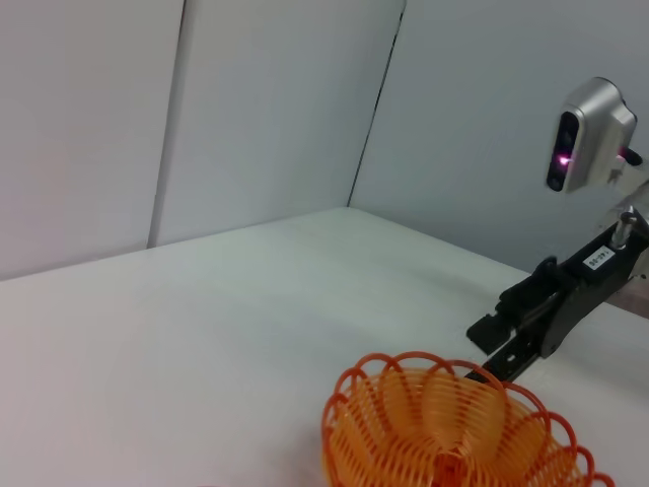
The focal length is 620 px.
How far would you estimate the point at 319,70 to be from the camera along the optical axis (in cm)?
69.7

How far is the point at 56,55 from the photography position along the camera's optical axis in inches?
15.92

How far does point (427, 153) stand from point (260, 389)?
554 mm

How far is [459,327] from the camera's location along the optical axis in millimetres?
560

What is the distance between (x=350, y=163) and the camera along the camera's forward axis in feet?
2.81

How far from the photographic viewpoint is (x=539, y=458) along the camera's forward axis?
0.34 metres

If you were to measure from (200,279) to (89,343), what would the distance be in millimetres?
142

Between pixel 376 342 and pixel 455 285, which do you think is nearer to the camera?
pixel 376 342

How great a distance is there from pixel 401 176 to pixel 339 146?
0.12 metres

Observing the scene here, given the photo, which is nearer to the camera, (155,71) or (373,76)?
(155,71)

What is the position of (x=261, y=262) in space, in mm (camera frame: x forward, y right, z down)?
(592, -54, 15)

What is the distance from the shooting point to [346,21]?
713 mm

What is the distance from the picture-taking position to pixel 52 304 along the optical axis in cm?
41.8

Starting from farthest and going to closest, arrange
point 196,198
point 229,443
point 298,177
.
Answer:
point 298,177, point 196,198, point 229,443

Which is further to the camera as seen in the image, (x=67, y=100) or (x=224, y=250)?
(x=224, y=250)

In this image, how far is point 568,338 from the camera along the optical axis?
1.976 ft

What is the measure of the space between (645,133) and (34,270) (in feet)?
2.22

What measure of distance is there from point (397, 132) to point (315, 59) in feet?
0.73

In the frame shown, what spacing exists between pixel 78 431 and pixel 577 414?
344 millimetres

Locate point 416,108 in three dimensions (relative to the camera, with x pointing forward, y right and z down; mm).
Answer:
(853, 136, -191)

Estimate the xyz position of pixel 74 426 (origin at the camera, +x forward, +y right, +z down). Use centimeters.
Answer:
(31.2, -12.2, 9.0)

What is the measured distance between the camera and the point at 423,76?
0.84 meters

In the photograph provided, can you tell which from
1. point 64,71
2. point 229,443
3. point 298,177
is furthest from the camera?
point 298,177
